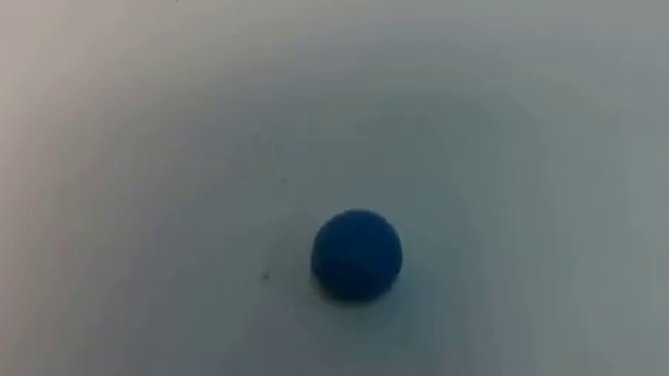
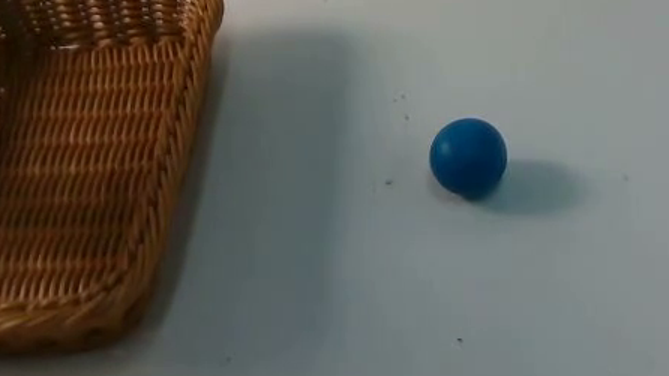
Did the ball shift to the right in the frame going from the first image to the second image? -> yes
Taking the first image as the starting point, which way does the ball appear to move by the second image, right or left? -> right
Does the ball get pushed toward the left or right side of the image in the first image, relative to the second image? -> left
